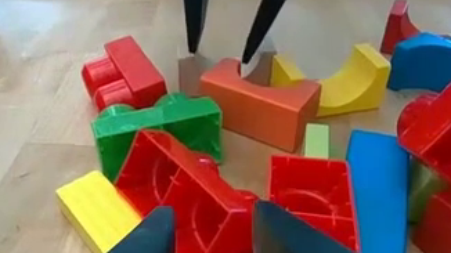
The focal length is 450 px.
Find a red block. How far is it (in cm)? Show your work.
Pixel: (122, 76)
Edge pixels: (95, 100), (148, 59)
Size in the image = √((148 - 95)² + (100 - 59)²) = 67 px
Actual size ≈ 3.9 cm
Distance from the camera = focal length · actual size / size in the image = 450 · 3.9 / 67 = 26.2 cm
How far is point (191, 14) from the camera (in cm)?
24.6
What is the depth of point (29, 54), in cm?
34.8
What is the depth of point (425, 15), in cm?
36.3
